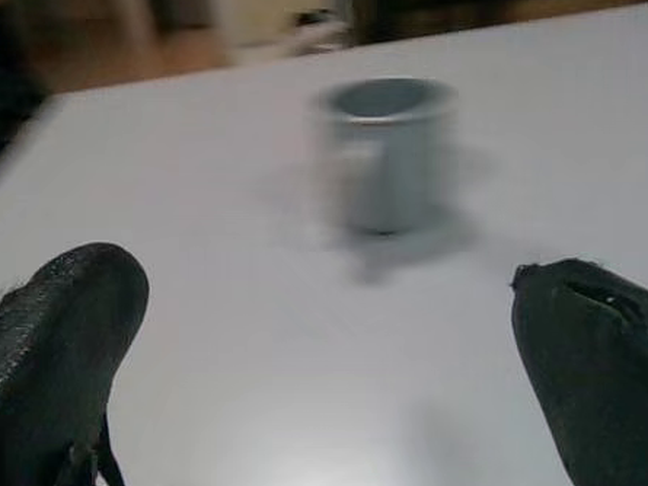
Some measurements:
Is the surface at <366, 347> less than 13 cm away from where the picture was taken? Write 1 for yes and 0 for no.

0

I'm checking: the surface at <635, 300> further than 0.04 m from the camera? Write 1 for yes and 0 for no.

1

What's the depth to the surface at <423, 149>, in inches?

Approximately 12.8 in.

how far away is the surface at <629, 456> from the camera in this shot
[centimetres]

Approximately 7.4 cm.

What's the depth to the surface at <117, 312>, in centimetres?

Approximately 8.9 cm.

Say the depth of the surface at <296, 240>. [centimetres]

Approximately 36.6 cm.

